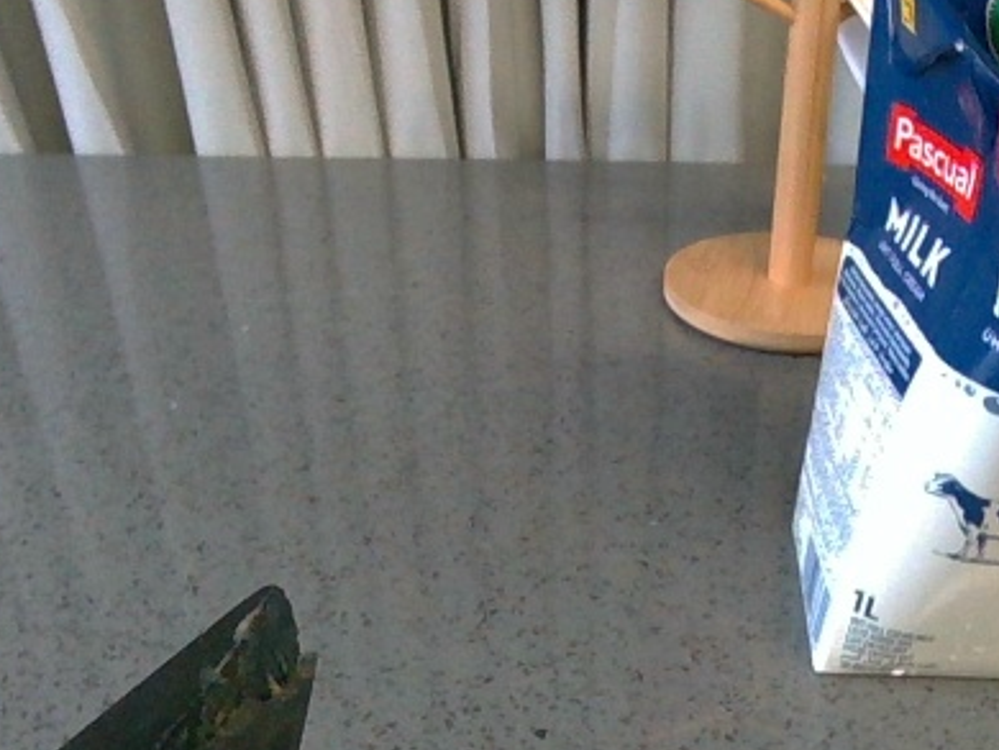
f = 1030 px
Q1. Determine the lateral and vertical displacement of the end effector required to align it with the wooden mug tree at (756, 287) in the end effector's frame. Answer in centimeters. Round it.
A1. right: 6; down: 14

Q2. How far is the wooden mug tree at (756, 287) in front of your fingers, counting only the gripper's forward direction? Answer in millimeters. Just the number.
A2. 393

